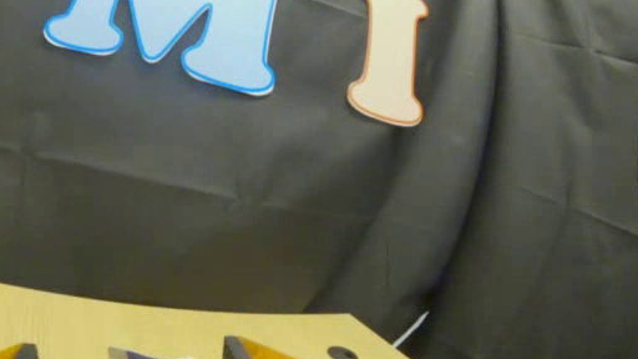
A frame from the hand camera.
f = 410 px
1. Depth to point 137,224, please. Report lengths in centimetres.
The camera is 65.2 cm from point 137,224.
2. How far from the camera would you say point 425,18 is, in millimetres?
That's 931 mm.
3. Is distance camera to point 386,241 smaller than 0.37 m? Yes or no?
no
